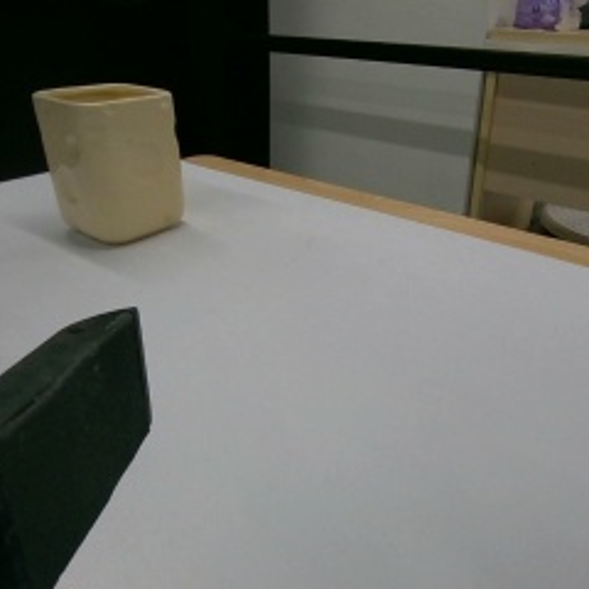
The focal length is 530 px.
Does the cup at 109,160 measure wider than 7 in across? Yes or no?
No.

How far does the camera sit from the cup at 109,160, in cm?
Depth: 38.9 cm.

